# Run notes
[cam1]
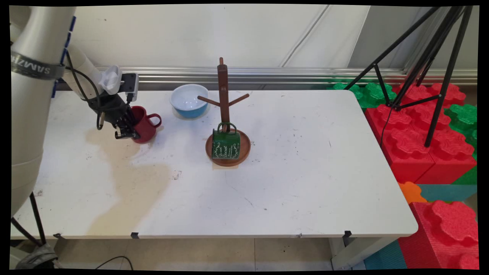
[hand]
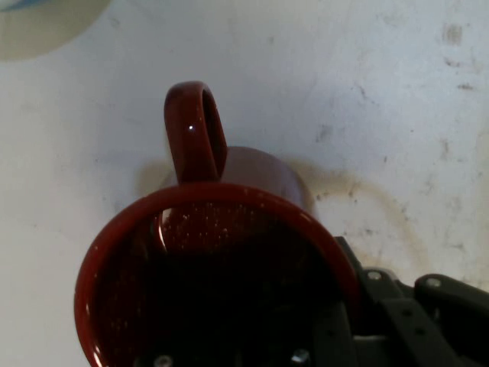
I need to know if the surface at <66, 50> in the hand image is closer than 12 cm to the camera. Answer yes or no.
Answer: No
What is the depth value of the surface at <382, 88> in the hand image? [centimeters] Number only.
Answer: 23.6
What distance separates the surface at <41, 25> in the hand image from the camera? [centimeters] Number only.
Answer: 24.9
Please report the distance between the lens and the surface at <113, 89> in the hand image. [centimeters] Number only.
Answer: 25.0
